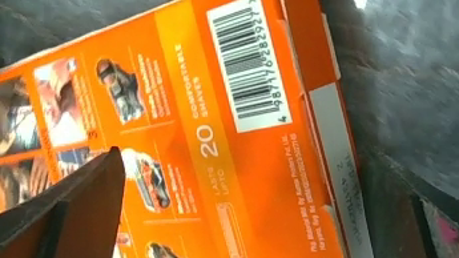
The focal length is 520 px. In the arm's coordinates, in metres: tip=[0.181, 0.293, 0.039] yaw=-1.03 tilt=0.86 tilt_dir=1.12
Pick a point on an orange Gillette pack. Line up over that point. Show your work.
Orange Gillette pack: at (213, 91)
Going straight down, the gripper lands at: (241, 163)
Error right in the picture ≈ -0.010 m
Error up in the picture ≈ 0.021 m
Picture right, in the arm's axes = (cos(yaw), sin(yaw)) = (cos(-1.03), sin(-1.03)) = (0.515, -0.857)
Picture up, in the arm's axes = (-sin(yaw), cos(yaw)) = (0.857, 0.515)
Move = error right × picture right + error up × picture up = -0.010 × (0.515, -0.857) + 0.021 × (0.857, 0.515) = (0.013, 0.019) m
Target = tip + move = (0.181, 0.293) + (0.013, 0.019) = (0.194, 0.312) m
Distance to move = √(0.013² + 0.019²) = 0.023 m
Already lined up (within 0.02 m)? 0.023 ≥ 0.02, so no
